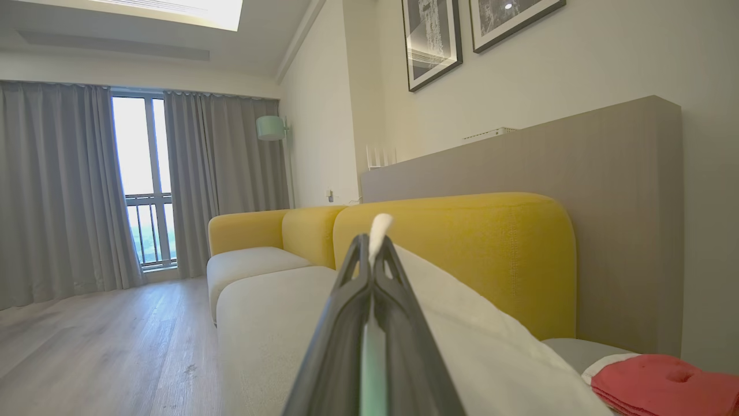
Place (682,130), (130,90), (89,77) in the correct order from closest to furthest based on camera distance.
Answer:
1. (682,130)
2. (89,77)
3. (130,90)

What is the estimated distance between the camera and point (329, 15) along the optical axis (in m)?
2.046

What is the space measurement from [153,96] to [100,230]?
5.021 ft

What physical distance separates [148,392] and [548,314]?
1.429 meters

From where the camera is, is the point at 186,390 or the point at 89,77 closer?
the point at 186,390

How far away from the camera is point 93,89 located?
8.654 ft

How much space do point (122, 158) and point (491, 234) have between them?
147.18 inches

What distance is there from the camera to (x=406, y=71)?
1786 mm

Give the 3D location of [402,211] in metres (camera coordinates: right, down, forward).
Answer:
(0.126, -0.030, 1.055)

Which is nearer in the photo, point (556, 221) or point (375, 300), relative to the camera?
point (375, 300)

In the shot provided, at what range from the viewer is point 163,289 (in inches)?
103.30

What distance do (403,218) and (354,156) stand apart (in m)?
1.009

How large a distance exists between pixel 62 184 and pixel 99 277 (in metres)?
0.950

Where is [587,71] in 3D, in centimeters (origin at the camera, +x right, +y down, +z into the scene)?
(77.6, -52.5, 96.5)

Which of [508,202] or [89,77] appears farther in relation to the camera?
[89,77]

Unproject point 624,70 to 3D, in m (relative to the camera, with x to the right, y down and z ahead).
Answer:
(0.832, -0.487, 0.873)

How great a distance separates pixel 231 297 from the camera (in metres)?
1.110

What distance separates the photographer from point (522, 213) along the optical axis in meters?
0.694

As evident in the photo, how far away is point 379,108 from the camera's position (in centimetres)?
199.1

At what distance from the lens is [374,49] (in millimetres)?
1979

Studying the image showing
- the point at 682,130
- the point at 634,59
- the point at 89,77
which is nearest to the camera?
the point at 682,130

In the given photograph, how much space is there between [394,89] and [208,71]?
94.90 inches

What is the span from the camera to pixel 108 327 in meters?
1.739
